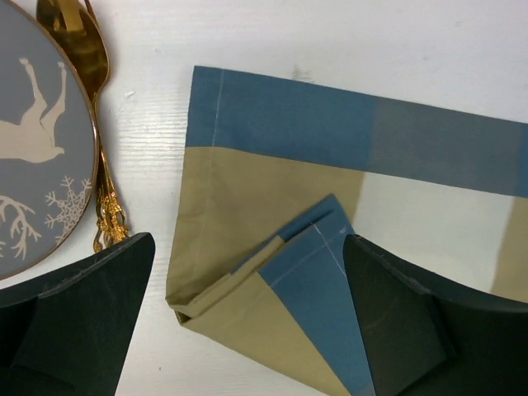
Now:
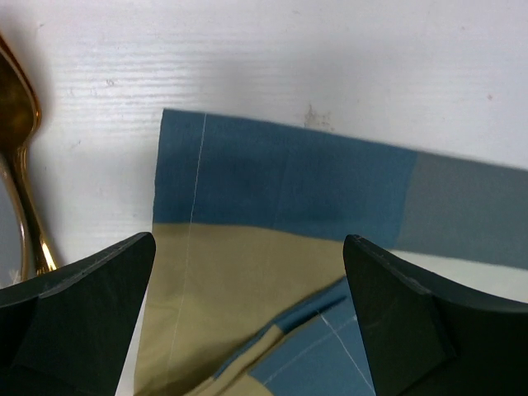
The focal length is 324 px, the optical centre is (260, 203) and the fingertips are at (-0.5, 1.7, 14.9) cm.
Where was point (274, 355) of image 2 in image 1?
[278, 260]
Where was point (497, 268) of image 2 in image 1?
[450, 189]
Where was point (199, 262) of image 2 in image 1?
[218, 181]
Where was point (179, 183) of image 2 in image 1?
[204, 118]
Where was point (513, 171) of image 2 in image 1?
[453, 111]
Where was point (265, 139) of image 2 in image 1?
[265, 88]
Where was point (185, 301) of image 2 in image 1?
[207, 217]
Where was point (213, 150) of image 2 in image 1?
[229, 95]
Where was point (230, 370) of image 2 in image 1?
[243, 269]
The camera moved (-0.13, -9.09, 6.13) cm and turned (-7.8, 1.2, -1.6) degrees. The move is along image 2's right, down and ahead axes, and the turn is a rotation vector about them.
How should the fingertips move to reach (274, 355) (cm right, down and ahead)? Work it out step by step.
Match in image 1: (278, 260)
Lens distortion: small
With the camera's turn undone = (278, 260) rotated by (7.8, -1.2, 1.6) degrees = (270, 216)
Parallax in y = 216 − 355 = -139 px
Pixels from centre = 216 − 203 = 13 px
Depth = (focal length × move down − pixels from centre × move ahead) / parallax = (324 × (-9.09) − 13 × 6.13) / (-139) = (-2945.16 − 79.69) / (-139) = -3024.85 / (-139) = 21.8 cm
Right of the camera ≈ 0.9 cm
Down from the camera ≈ 10.4 cm
From the fingertips = (right, down, depth) − fingertips = (0.9, 10.4, 21.8) − (-0.5, 1.7, 14.9) = (1.4, 8.7, 6.9) cm
Between the fingers? no
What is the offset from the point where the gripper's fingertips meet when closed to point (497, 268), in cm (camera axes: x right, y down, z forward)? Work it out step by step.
Match in image 1: (450, 189)
Lens distortion: small
With the camera's turn undone = (450, 189) rotated by (7.8, -1.2, 1.6) degrees = (445, 150)
Parallax in y = 150 − 268 = -118 px
Pixels from centre = 150 − 203 = -53 px
Depth = (focal length × move down − pixels from centre × move ahead) / parallax = (324 × (-9.09) − (-53) × 6.13) / (-118) = (-2945.16 − (-324.89)) / (-118) = -2620.27 / (-118) = 22.2 cm
Right of the camera ≈ 16.5 cm
Down from the camera ≈ 4.5 cm
From the fingertips = (right, down, depth) − fingertips = (16.5, 4.5, 22.2) − (-0.5, 1.7, 14.9) = (17.0, 2.8, 7.3) cm
Between the fingers? no
